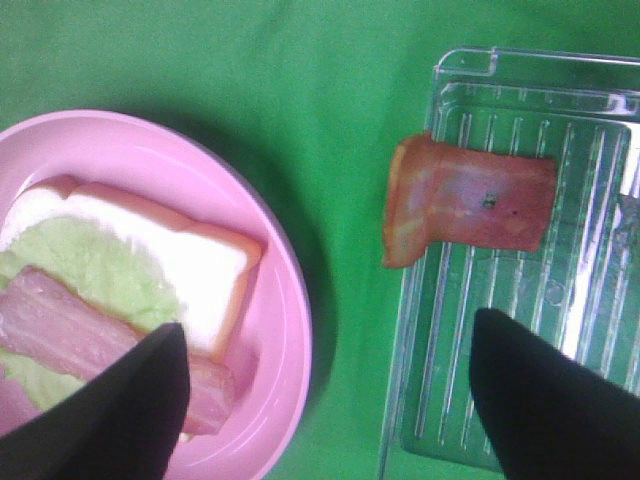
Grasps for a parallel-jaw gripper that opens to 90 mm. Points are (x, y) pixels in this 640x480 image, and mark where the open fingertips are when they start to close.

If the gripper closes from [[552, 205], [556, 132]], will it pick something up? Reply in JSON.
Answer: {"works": false, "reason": "misses"}

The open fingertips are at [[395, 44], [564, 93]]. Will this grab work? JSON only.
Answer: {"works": true}

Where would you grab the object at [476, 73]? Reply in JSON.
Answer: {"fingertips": [[474, 29], [476, 116]]}

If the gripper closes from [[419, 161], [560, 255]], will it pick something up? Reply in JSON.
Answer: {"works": false, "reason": "finger_hits_object"}

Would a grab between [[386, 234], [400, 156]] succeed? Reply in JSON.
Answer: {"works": false, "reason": "too_narrow"}

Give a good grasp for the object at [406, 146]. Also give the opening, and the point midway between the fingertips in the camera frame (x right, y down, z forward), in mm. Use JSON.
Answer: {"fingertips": [[359, 191], [457, 202]], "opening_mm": 35, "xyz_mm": [32, -9, 182]}

